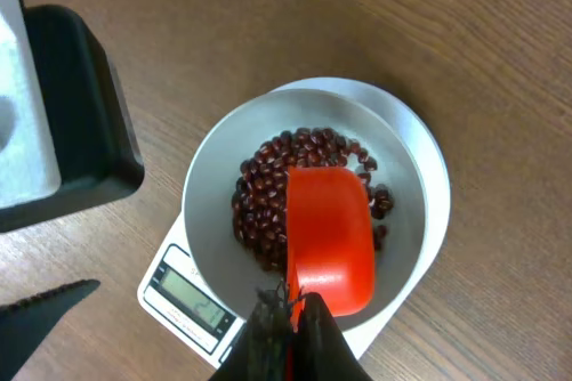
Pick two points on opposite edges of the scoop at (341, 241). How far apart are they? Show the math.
Real span ≈ 3.0 cm
Edges: (288, 241), (372, 241)
Apparent span = 372 − 288 = 84 px
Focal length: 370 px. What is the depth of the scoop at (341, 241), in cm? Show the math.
Distance = focal length × real span / apparent span = 370 × 3.0 / 84 = 13.2 cm
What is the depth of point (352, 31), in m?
0.254
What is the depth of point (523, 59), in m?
0.233
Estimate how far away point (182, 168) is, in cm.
28.1
